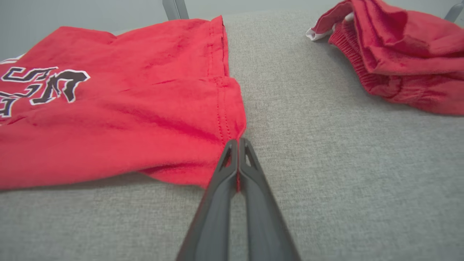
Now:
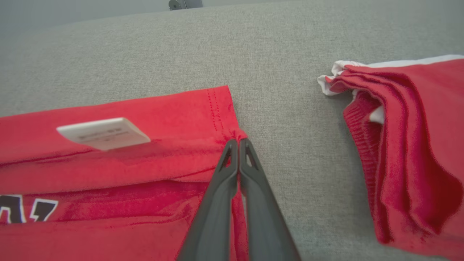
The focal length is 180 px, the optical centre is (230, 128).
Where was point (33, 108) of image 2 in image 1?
hidden
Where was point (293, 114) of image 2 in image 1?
[292, 52]
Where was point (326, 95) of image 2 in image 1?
[313, 40]
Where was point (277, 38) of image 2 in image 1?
[270, 20]
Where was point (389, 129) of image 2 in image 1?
[357, 11]
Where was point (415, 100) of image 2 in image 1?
[370, 0]
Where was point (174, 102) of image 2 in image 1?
[202, 47]
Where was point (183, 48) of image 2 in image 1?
hidden
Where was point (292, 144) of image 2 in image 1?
[296, 66]
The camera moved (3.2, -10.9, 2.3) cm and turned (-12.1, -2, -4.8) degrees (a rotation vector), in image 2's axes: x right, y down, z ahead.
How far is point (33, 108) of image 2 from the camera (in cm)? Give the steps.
Match in image 1: hidden, so can't triangulate
Estimated depth ~ 19.0 cm
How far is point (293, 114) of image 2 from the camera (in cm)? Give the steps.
Match in image 1: (292, 52)
Lens distortion: small
With the camera's turn undone = (292, 52) rotated by (12.1, 2, 4.8) degrees = (316, 7)
Parallax in y = 7 - 114 = -107 px
Pixels from centre = 7 - 128 = -121 px
Depth = (focal length * move down - pixels from centre * move ahead) / parallax = (180 * (-10.9) - (-121) * 2.3) / (-107) = (-1962 - (-278.3)) / (-107) = -1683.7 / (-107) = 15.7 cm
